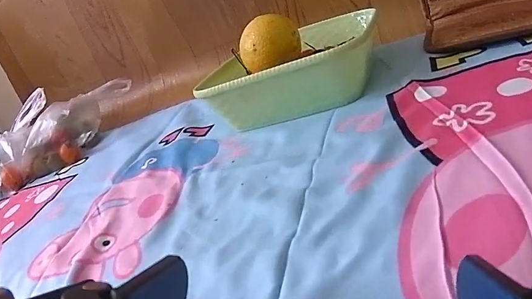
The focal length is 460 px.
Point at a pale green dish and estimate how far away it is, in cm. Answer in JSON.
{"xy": [329, 79], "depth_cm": 38.3}
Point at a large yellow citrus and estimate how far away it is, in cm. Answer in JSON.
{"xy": [271, 37], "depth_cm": 43.1}
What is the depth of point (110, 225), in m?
0.360
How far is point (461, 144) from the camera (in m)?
0.275
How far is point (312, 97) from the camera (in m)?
0.395
